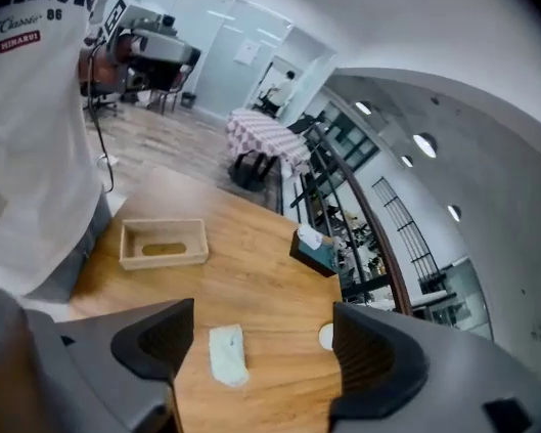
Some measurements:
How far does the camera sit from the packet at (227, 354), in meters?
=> 0.30 m.
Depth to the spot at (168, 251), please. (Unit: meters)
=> 0.41 m.
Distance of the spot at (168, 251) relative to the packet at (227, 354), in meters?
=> 0.35 m.
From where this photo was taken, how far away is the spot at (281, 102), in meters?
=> 3.78 m.
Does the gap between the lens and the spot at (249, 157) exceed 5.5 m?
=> Nope.
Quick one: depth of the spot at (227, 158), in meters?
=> 2.29 m.
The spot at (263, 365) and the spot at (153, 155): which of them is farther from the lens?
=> The spot at (153, 155).
